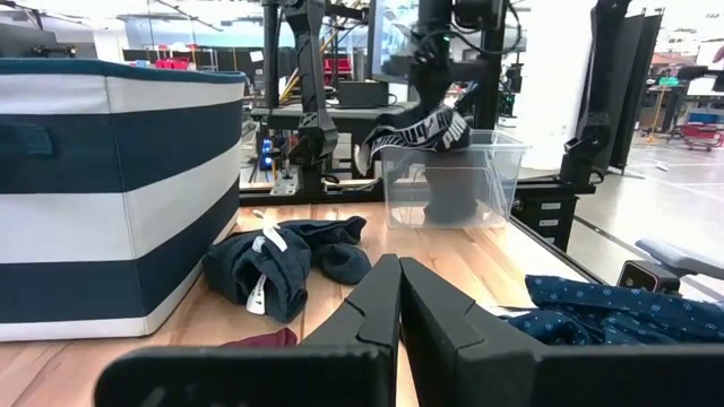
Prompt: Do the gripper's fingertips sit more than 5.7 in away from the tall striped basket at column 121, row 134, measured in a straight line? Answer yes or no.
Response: yes

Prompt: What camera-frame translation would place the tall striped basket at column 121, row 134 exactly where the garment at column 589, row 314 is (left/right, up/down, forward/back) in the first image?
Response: 17.3 in right, 6.8 in down, 1.4 in forward

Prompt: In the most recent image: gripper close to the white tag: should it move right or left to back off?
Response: right

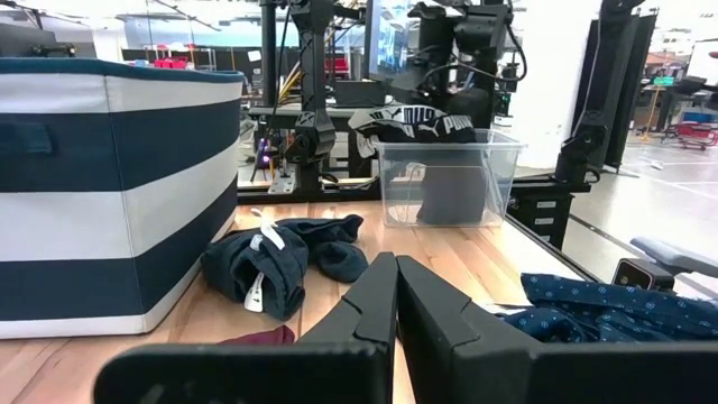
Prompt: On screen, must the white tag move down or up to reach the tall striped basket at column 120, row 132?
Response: up

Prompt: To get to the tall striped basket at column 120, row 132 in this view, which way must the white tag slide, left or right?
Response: left

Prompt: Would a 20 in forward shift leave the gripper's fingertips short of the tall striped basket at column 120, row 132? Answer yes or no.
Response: no

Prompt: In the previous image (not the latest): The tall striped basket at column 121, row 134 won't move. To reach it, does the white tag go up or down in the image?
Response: up

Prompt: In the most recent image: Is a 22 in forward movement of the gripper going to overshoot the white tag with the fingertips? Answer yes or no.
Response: yes

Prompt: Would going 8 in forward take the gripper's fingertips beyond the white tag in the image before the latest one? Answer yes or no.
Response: no

